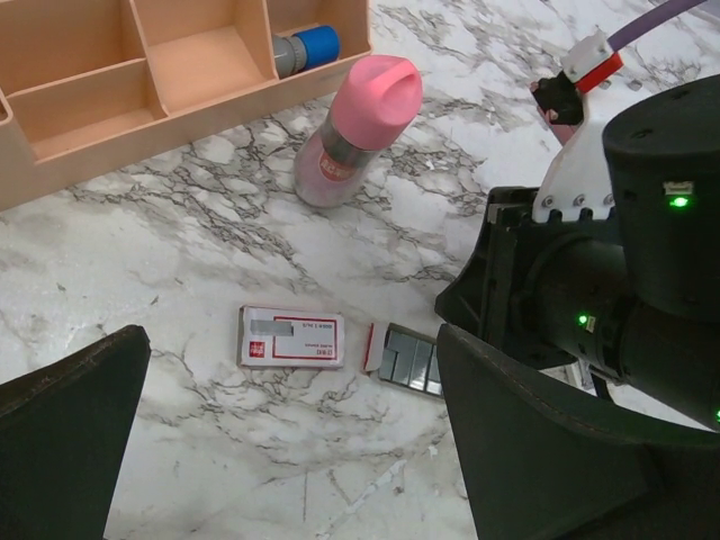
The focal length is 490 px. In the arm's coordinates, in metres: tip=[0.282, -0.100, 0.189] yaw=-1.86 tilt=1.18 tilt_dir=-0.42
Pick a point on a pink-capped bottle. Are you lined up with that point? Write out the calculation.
Pink-capped bottle: pixel (378, 100)
Going straight down, the gripper lands at: (217, 380)
Offset right in the image ≈ 0.056 m
Offset up in the image ≈ 0.127 m
Image right, in the arm's axes = (cos(yaw), sin(yaw)) = (cos(-1.86), sin(-1.86)) = (-0.285, -0.958)
Image up, in the arm's axes = (-sin(yaw), cos(yaw)) = (0.958, -0.285)
Move = offset right × image right + offset up × image up = 0.056 × (-0.285, -0.958) + 0.127 × (0.958, -0.285) = (0.106, -0.090) m
Target = tip + move = (0.282, -0.100) + (0.106, -0.090) = (0.388, -0.190) m
Length of the move = √(0.106² + (-0.090)²) = 0.139 m
Lined up (within 0.02 m)? 0.139 ≥ 0.02, so no
